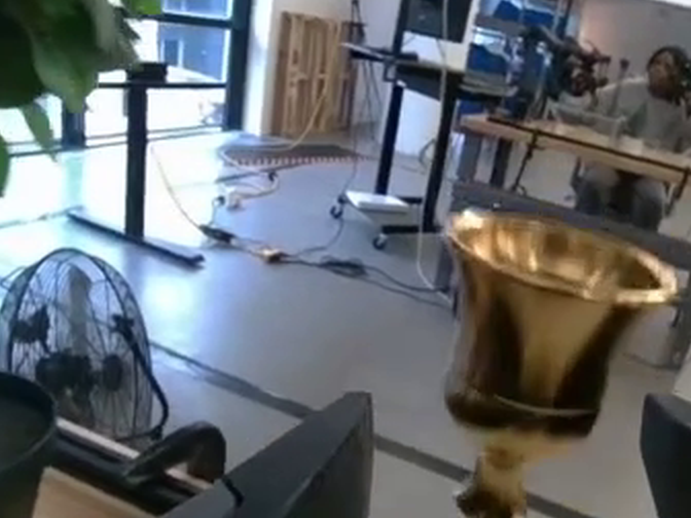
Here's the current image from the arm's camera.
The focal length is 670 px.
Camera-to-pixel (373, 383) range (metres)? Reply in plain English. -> 2.33 m from the camera.
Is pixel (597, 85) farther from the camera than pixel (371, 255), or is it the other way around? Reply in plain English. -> Pixel (371, 255) is the farther one.
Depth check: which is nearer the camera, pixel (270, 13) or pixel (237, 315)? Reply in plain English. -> Pixel (237, 315) is the nearer one.
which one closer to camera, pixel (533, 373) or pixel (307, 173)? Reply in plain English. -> The closer one is pixel (533, 373).
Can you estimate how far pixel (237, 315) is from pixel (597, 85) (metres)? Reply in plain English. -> Roughly 1.89 m in a straight line.
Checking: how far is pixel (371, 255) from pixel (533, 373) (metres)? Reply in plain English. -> Roughly 3.42 m in a straight line.
